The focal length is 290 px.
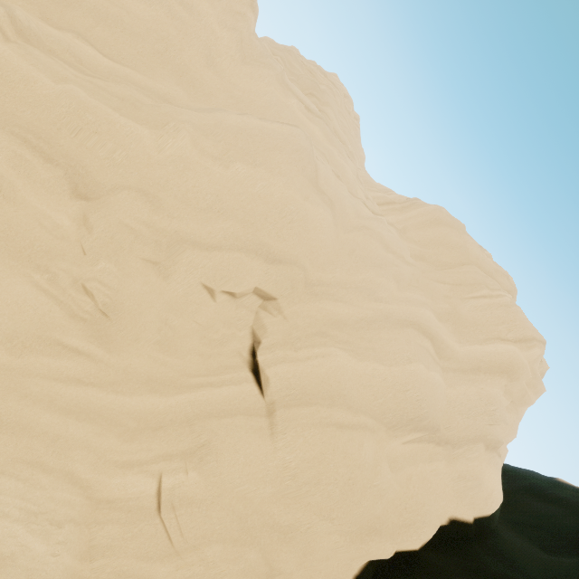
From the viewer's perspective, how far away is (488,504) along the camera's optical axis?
24.3ft

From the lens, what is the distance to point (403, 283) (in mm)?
8305

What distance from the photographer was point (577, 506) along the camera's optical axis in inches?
369

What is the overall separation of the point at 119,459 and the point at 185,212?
573 centimetres

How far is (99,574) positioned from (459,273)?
1174 cm

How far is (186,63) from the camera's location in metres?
7.88

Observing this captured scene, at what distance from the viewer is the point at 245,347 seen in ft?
24.8

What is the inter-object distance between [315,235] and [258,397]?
13.9 feet

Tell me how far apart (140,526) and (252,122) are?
364 inches

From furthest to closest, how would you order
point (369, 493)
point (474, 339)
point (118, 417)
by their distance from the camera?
point (474, 339)
point (118, 417)
point (369, 493)

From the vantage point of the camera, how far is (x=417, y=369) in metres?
6.99

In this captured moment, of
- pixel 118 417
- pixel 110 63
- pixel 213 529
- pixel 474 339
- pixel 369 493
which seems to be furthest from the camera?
pixel 474 339

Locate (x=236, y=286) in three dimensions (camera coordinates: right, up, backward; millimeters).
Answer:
(-1288, 77, -7043)

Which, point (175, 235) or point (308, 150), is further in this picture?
point (308, 150)

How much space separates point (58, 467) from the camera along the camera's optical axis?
599cm

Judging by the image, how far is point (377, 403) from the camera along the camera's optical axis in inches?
267

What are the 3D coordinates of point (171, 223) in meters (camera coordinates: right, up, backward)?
(-2.68, 1.51, -6.58)

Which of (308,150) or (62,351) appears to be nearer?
(62,351)

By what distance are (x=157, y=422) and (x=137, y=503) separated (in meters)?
1.55

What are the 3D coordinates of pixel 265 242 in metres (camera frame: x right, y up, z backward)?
(-0.58, 1.13, -7.05)

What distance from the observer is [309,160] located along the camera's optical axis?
292 inches

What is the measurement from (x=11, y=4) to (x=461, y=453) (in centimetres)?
1432
